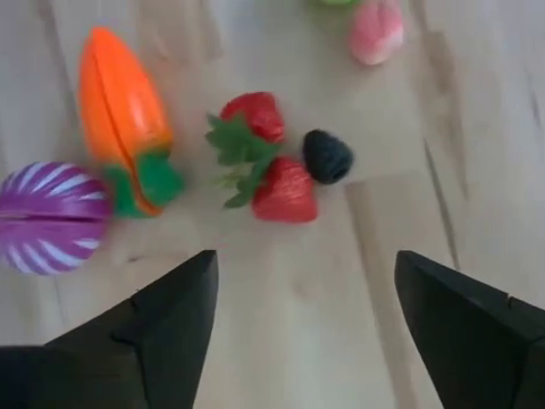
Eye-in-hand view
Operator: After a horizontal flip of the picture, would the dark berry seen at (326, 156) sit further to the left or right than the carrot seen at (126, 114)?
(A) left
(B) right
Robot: A
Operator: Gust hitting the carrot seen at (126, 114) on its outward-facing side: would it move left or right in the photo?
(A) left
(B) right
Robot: B
